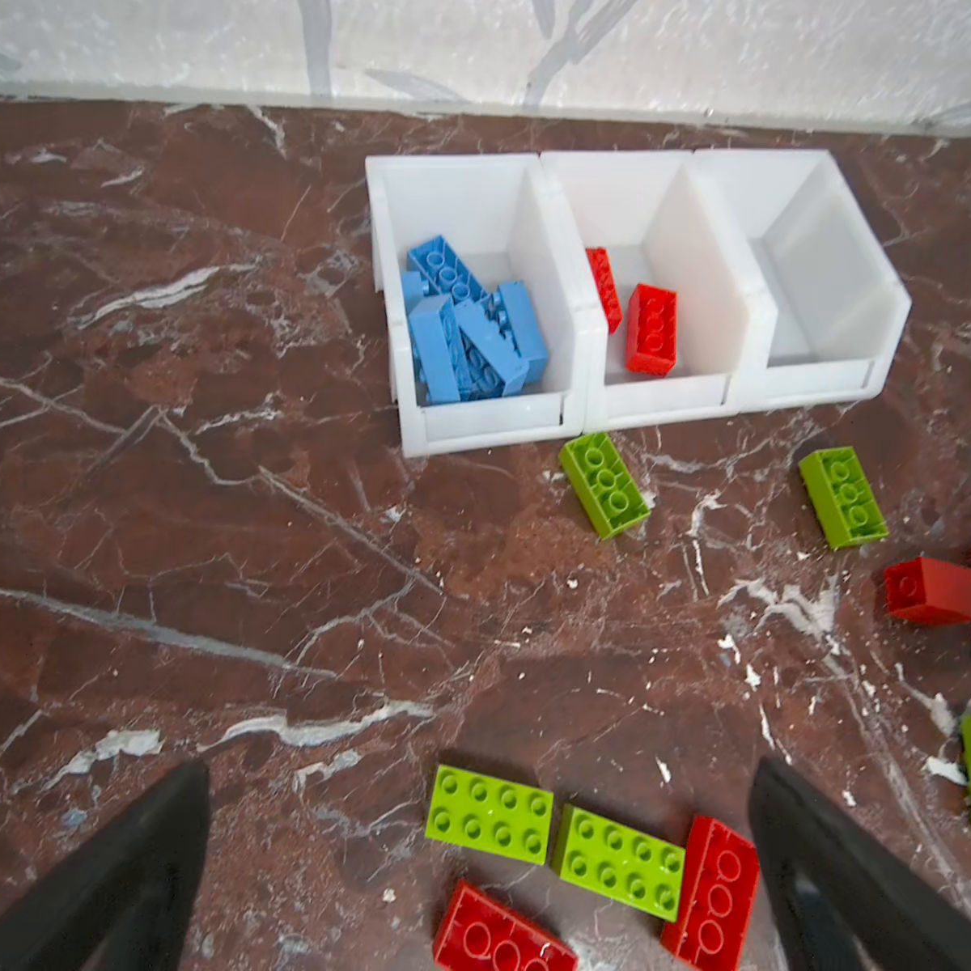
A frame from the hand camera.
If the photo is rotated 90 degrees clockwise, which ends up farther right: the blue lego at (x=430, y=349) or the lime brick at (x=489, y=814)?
The blue lego.
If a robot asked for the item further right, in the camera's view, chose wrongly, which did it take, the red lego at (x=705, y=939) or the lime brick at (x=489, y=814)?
The lime brick.
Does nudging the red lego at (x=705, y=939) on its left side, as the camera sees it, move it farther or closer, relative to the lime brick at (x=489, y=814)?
Farther.
